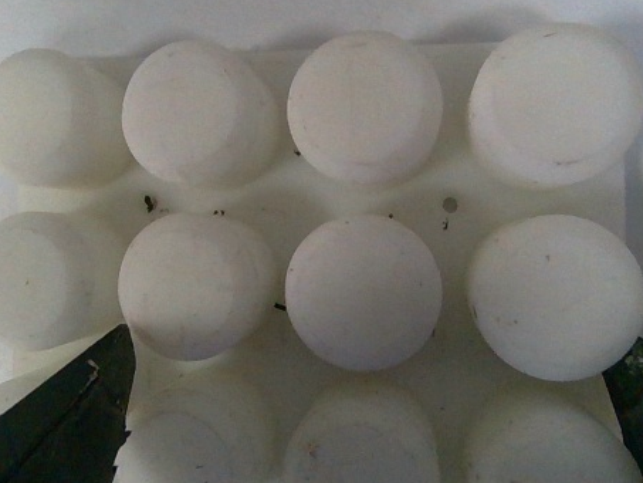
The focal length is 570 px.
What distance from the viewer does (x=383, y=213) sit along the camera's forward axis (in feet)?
0.341

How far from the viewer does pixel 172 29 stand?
122 mm

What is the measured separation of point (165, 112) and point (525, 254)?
6.0 centimetres

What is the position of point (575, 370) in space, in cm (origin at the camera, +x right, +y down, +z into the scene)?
(3.6, 1.8, 8.2)

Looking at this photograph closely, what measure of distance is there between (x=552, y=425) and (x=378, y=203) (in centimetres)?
4.6

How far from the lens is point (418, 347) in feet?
0.288

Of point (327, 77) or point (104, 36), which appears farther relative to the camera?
point (104, 36)

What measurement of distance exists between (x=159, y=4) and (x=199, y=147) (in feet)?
0.167

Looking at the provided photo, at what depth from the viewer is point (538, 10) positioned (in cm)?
11.0

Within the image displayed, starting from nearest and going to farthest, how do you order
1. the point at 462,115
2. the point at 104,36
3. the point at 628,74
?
the point at 628,74 < the point at 462,115 < the point at 104,36

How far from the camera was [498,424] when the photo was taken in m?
0.091

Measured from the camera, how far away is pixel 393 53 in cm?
8.6

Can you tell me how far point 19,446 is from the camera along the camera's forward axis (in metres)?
0.070

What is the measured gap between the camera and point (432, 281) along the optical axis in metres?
0.086

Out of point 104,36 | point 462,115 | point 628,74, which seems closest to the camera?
point 628,74

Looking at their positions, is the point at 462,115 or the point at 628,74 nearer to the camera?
the point at 628,74

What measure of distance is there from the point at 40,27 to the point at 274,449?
4.20 inches

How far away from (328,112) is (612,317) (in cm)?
5.0

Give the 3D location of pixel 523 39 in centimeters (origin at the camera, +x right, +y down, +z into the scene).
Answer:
(3.0, -3.0, 8.3)

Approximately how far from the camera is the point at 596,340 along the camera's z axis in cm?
8.0

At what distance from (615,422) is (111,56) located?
12.4 centimetres

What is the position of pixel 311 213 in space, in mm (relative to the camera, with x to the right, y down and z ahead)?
(-2, -5, 106)
